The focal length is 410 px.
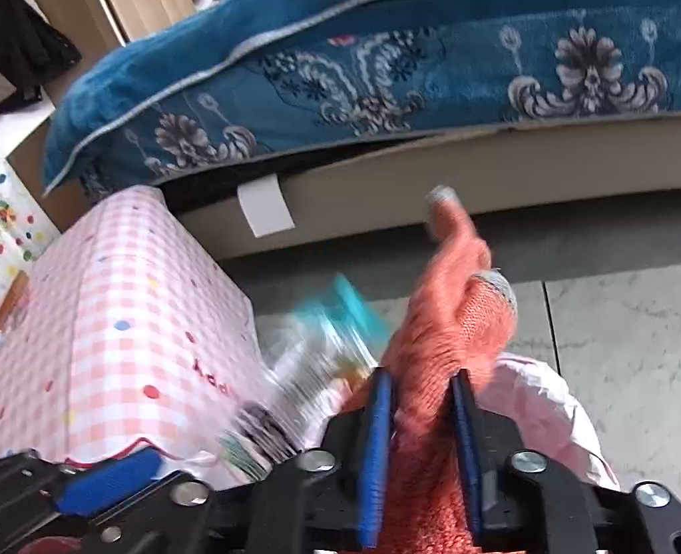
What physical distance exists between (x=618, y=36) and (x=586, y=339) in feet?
1.52

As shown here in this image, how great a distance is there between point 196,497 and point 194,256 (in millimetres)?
601

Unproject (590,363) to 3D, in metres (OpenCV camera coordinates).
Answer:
(0.380, 0.135, 0.537)

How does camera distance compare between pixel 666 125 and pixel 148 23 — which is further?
pixel 148 23

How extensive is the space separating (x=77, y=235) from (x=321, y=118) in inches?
15.55

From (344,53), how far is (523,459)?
499mm

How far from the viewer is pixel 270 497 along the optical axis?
69mm

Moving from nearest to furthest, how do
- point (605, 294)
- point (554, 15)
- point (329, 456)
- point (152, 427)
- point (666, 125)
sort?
point (329, 456) → point (152, 427) → point (554, 15) → point (666, 125) → point (605, 294)

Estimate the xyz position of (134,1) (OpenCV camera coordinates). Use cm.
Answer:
(-96.7, -117.0, 132.6)

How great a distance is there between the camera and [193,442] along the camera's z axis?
27.9cm

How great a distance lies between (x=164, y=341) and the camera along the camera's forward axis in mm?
359

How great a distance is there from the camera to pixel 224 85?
0.51 metres

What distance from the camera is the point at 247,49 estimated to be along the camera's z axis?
45.9cm

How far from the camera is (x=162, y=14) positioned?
1503 mm

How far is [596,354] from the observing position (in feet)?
1.78

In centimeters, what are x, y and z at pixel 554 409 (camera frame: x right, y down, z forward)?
(16.5, 10.5, 28.0)

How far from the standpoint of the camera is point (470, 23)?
0.40 m

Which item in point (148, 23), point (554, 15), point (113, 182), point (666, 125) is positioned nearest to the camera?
point (554, 15)

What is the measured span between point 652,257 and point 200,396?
759 millimetres

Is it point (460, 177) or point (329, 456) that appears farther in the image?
point (460, 177)

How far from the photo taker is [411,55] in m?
0.45

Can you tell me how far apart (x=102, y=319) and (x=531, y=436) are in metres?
0.41

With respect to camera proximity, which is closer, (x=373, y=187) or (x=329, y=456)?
(x=329, y=456)
